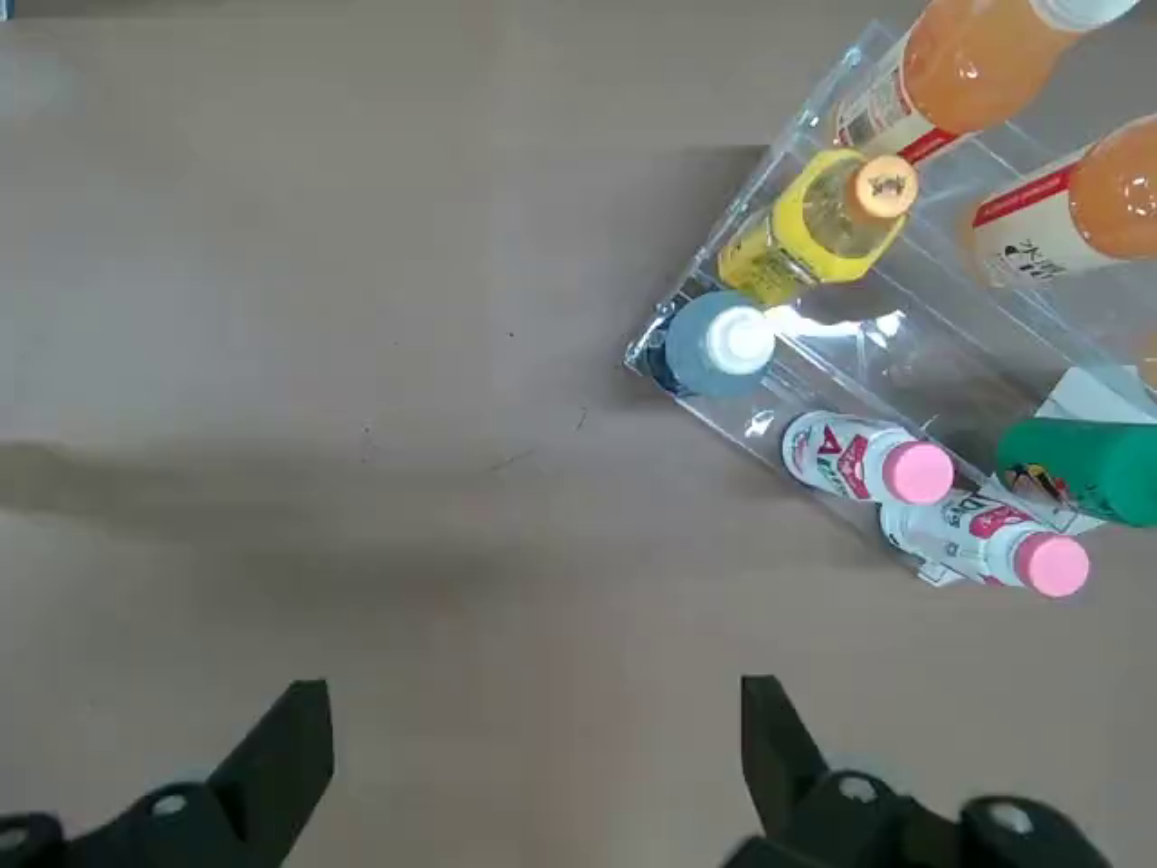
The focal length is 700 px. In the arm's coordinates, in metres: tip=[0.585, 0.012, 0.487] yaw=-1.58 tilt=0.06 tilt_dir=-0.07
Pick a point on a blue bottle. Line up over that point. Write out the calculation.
Blue bottle: pixel (713, 351)
Spot straight below the gripper: (571, 468)
Error right in the picture ≈ 0.087 m
Error up in the picture ≈ 0.090 m
Picture right, in the arm's axes = (cos(yaw), sin(yaw)) = (cos(-1.58), sin(-1.58)) = (-0.009, -1.000)
Picture up, in the arm's axes = (-sin(yaw), cos(yaw)) = (1.000, -0.009)
Move = error right × picture right + error up × picture up = 0.087 × (-0.009, -1.000) + 0.090 × (1.000, -0.009) = (0.089, -0.088) m
Target = tip + move = (0.585, 0.012) + (0.089, -0.088) = (0.674, -0.076) m
Distance to move = √(0.089² + (-0.088)²) = 0.125 m
Already lined up (within 0.02 m)? 0.125 ≥ 0.02, so no
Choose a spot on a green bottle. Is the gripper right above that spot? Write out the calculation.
Green bottle: pixel (1094, 469)
Spot straight below the gripper: (571, 468)
Error right in the picture ≈ 0.332 m
Error up in the picture ≈ 0.016 m
Picture right, in the arm's axes = (cos(yaw), sin(yaw)) = (cos(-1.58), sin(-1.58)) = (-0.009, -1.000)
Picture up, in the arm's axes = (-sin(yaw), cos(yaw)) = (1.000, -0.009)
Move = error right × picture right + error up × picture up = 0.332 × (-0.009, -1.000) + 0.016 × (1.000, -0.009) = (0.013, -0.332) m
Target = tip + move = (0.585, 0.012) + (0.013, -0.332) = (0.598, -0.320) m
Distance to move = √(0.013² + (-0.332)²) = 0.332 m
Lined up (within 0.02 m)? 0.332 ≥ 0.02, so no
